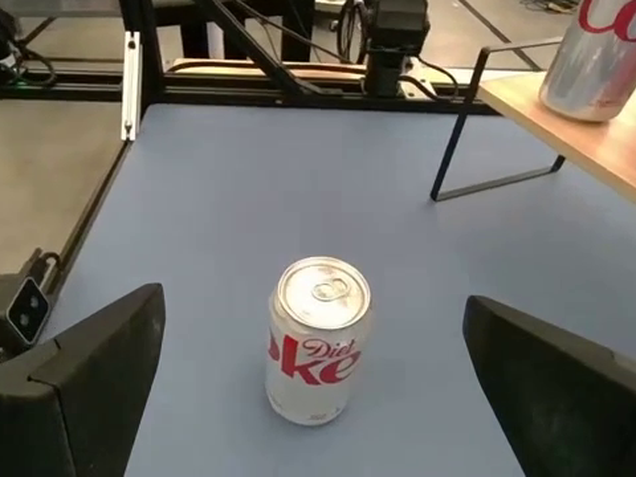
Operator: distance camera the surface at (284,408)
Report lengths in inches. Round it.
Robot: ~12 inches
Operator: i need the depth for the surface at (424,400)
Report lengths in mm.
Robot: ~343 millimeters
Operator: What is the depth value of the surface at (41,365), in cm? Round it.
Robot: ~6 centimeters
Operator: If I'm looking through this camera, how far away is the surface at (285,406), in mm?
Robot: ~299 millimeters
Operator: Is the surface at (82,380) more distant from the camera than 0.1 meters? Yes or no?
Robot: no
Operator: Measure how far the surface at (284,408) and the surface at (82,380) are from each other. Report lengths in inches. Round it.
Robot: ~10 inches
